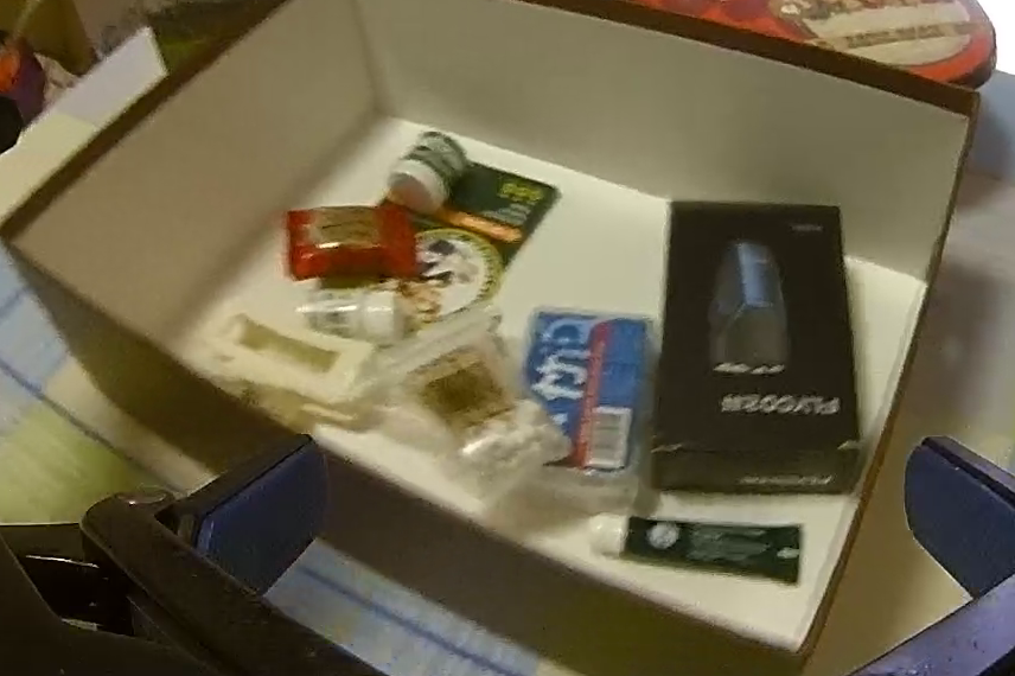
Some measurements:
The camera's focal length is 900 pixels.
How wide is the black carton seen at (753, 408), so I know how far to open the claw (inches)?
2.9 in

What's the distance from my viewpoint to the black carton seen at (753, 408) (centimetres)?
31.8 cm

